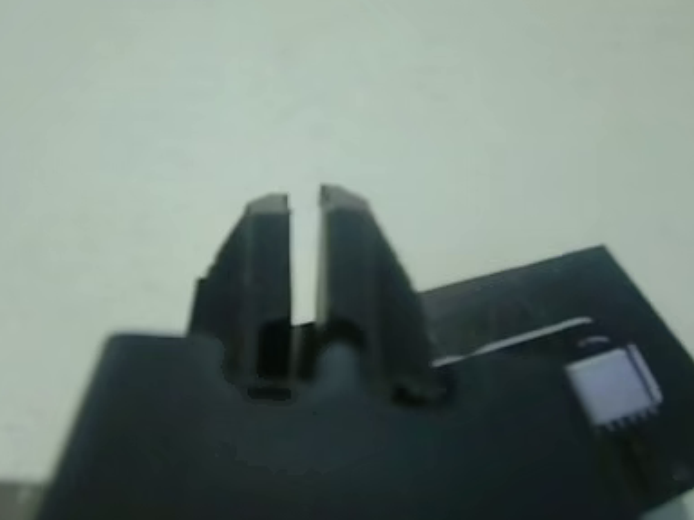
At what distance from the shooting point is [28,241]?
0.138m

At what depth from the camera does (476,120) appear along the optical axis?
0.184m

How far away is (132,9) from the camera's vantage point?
21.2cm

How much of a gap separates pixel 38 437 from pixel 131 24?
0.166 meters

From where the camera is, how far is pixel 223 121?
180mm

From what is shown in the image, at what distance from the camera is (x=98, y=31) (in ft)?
0.653

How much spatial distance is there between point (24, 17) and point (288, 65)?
0.350ft

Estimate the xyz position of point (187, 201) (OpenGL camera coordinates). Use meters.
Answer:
(-0.048, 0.018, -0.156)

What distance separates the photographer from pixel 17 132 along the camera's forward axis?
6.32 inches

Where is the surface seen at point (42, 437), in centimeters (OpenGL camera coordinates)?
(-6.5, -3.8, -11.0)

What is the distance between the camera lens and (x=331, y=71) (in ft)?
0.673

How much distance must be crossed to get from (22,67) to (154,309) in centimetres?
11.5

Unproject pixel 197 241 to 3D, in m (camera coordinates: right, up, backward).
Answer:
(-0.042, 0.005, -0.147)

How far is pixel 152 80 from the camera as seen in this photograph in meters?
0.187

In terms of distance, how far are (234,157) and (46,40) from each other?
0.308 feet

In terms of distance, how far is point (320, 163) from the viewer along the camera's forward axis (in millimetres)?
173
